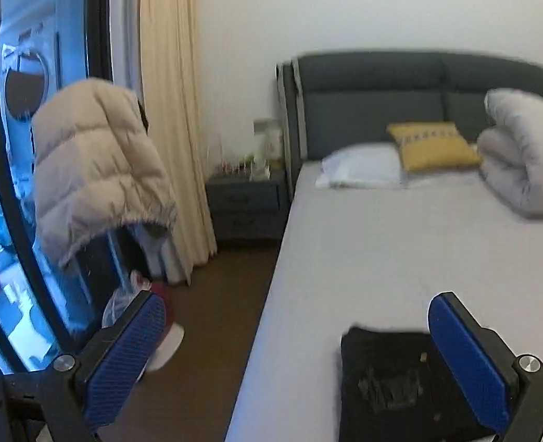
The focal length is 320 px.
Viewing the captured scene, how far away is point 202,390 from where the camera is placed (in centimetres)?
126.3

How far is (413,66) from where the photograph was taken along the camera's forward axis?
1789mm

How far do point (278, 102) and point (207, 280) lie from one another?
1298 millimetres

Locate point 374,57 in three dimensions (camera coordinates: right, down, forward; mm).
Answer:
(663, -1082, 1835)

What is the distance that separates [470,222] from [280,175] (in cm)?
129.5

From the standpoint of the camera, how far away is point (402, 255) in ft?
3.074

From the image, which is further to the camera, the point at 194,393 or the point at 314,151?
the point at 314,151

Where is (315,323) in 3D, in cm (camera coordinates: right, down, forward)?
(9.9, 23.7, 70.7)

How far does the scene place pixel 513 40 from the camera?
164.5 cm

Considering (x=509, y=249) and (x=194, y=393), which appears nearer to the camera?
(x=509, y=249)

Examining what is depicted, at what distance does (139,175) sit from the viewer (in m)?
1.291

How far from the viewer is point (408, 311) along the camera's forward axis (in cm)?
68.8

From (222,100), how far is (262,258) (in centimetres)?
114.5

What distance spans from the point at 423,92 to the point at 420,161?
64.5 centimetres

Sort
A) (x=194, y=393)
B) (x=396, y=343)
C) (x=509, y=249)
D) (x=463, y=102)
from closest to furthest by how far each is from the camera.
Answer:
(x=396, y=343)
(x=509, y=249)
(x=194, y=393)
(x=463, y=102)

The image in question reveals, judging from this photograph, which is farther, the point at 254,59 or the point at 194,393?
the point at 254,59

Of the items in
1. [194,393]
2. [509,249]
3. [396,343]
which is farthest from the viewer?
[194,393]

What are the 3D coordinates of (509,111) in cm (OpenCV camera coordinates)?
(105.9, -48.6, 107.9)

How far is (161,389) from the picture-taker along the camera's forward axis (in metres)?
1.277

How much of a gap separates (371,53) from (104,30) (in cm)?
167.9

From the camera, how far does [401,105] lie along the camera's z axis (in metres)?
1.885

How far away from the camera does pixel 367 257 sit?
955 millimetres

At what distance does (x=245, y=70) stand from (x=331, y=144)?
0.797 metres
